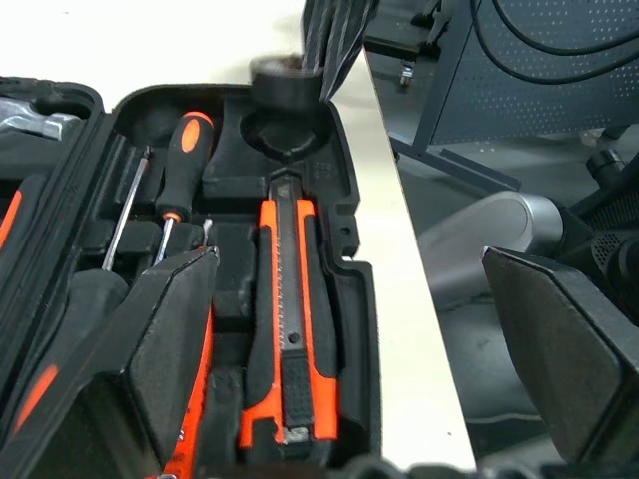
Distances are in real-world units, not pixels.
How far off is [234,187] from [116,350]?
164 millimetres

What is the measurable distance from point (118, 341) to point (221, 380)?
0.101 meters

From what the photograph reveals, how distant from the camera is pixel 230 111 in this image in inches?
9.81

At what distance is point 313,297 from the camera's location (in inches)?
7.07

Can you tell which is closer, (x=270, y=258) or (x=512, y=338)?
(x=512, y=338)

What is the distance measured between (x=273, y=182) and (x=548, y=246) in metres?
0.292

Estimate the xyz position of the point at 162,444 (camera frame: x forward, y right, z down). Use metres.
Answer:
(0.069, -0.028, 0.036)

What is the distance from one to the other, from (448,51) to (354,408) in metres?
0.984

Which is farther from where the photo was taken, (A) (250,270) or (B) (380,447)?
(A) (250,270)

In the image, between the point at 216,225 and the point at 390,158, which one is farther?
the point at 390,158

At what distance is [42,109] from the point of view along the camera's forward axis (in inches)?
9.78

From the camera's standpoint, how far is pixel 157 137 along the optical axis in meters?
0.250

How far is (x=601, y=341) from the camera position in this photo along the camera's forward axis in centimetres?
6.2

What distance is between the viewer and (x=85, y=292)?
163mm

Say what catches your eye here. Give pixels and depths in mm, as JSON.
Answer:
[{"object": "round recess there", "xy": [285, 135], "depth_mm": 247}, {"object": "orange-and-black utility knife", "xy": [291, 328], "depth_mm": 170}]

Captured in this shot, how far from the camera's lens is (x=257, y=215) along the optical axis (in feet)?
0.723

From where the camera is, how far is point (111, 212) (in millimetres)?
205

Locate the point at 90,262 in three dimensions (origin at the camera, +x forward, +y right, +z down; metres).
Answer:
(0.182, -0.107, 0.010)
